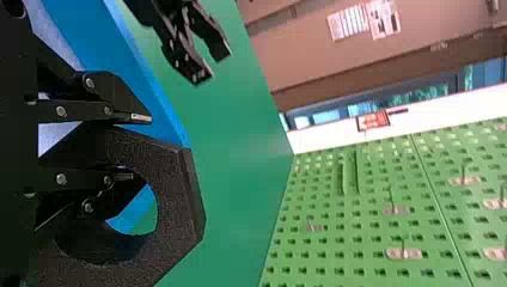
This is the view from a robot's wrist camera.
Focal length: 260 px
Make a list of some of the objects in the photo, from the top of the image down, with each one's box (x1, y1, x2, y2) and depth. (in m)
- white paper sheet: [328, 4, 369, 42], 2.140 m
- red and white sign: [356, 110, 390, 132], 1.418 m
- green perforated board: [259, 120, 507, 287], 0.747 m

